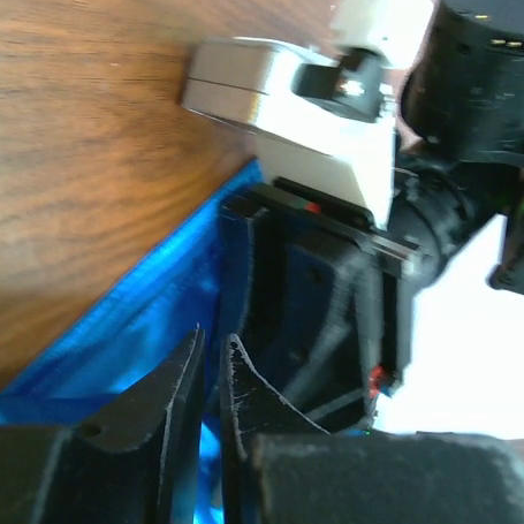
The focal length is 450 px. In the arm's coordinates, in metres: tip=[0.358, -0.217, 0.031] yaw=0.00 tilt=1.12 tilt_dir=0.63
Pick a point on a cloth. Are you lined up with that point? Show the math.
Cloth: at (118, 342)
Going straight down, the gripper lands at: (155, 327)
Gap right in the picture ~ -0.019 m
Gap up in the picture ~ 0.001 m
Picture right, in the arm's axes = (cos(yaw), sin(yaw)) = (cos(0.00), sin(0.00)) = (1.000, 0.000)
Picture up, in the arm's axes = (-sin(yaw), cos(yaw)) = (0.000, 1.000)
Move = gap right * picture right + gap up * picture up = -0.019 * (1.000, 0.000) + 0.001 * (0.000, 1.000) = (-0.019, 0.001) m
Target = tip + move = (0.358, -0.217) + (-0.019, 0.001) = (0.339, -0.216) m
Distance to move = sqrt((-0.019)**2 + 0.001**2) = 0.019 m
Lined up (within 0.02 m)? 0.019 < 0.02, so yes
